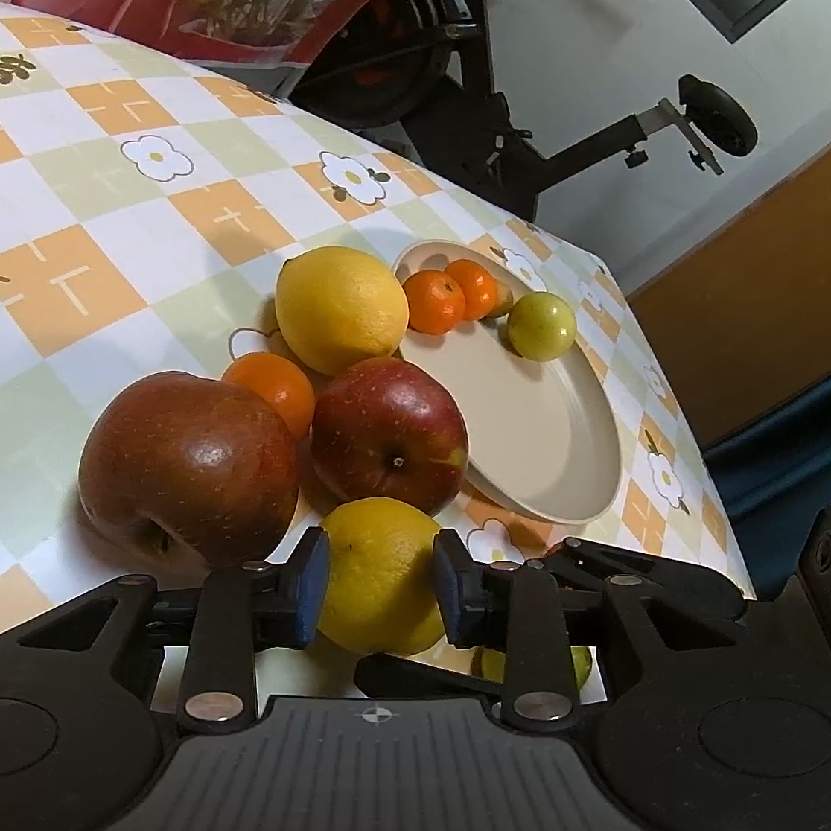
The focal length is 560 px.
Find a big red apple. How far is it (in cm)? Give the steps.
Position in the image: (387, 433)
Endpoints: (313, 421), (468, 444)
Apparent size = sqrt((468 - 313)^2 + (444 - 421)^2) = 157 px
Physical size: about 5.9 cm
Depth = focal length * physical size / apparent size = 560 * 5.9 / 157 = 21.0 cm
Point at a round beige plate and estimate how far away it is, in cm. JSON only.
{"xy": [544, 450], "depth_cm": 34.2}
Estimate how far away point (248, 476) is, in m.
0.147
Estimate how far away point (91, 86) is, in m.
0.264
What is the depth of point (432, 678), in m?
0.149
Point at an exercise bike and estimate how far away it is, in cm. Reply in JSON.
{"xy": [383, 74], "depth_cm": 117.3}
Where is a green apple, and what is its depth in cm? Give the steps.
Position in the image: (540, 325)
Endpoints: (541, 292), (541, 361)
Apparent size = 361 - 292 = 69 px
Physical size: about 4.6 cm
Depth = focal length * physical size / apparent size = 560 * 4.6 / 69 = 37.3 cm
